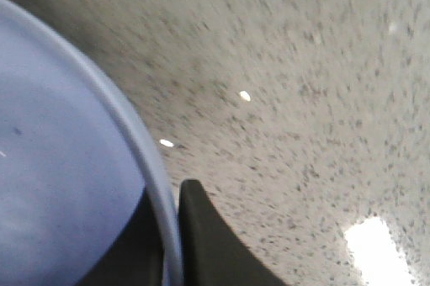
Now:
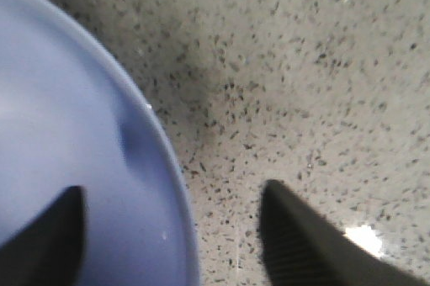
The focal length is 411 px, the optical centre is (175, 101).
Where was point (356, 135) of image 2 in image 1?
[339, 150]
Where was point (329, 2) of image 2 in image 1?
[304, 43]
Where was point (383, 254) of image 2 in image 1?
[374, 246]
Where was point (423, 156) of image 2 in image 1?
[397, 161]
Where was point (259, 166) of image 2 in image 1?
[263, 185]
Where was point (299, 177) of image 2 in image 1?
[297, 190]
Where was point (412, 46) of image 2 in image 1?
[377, 72]
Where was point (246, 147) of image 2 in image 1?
[251, 170]
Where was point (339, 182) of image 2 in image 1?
[330, 191]
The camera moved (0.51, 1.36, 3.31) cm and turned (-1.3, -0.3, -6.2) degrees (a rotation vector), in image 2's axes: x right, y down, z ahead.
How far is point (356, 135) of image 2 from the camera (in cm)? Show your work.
In image 1: (339, 150)
Lens distortion: small
With the camera's turn undone = (339, 150) rotated by (1.3, 0.3, 6.2) degrees = (335, 158)
Parallax in y = 158 - 135 = 23 px
Pixels from centre = 158 - 101 = 57 px
Depth = (focal length * move down - pixels from centre * move ahead) / parallax = (411 * 1.36 - 57 * 3.31) / 23 = (558.96 - 188.67) / 23 = 370.29 / 23 = 16.1 cm
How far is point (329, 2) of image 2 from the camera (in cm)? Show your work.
In image 1: (304, 43)
Lens distortion: small
With the camera's turn undone = (304, 43) rotated by (1.3, 0.3, 6.2) degrees = (313, 48)
Parallax in y = 48 - 2 = 46 px
Pixels from centre = 48 - 101 = -53 px
Depth = (focal length * move down - pixels from centre * move ahead) / parallax = (411 * 1.36 - (-53) * 3.31) / 46 = (558.96 - (-175.43)) / 46 = 734.39 / 46 = 16.0 cm
